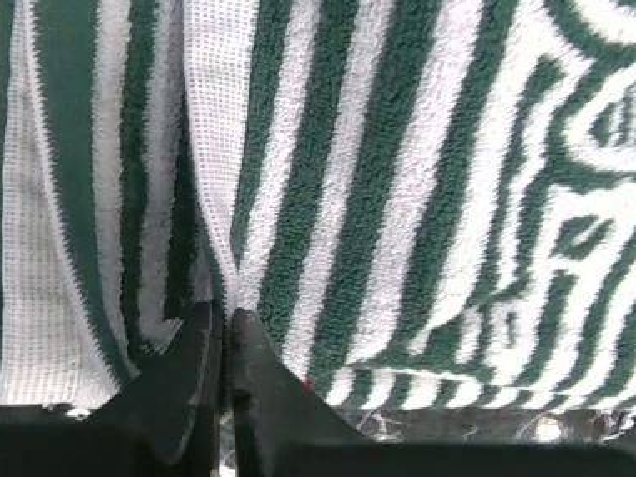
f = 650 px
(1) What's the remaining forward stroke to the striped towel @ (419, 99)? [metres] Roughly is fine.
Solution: 0.04m
